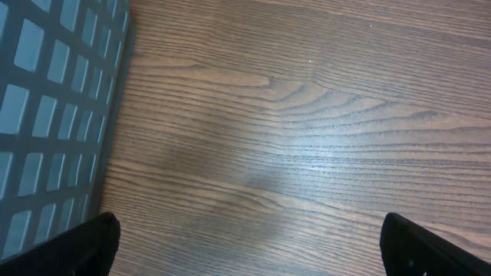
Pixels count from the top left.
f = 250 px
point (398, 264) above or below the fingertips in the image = below
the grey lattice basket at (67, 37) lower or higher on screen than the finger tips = higher
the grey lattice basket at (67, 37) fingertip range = 169 millimeters
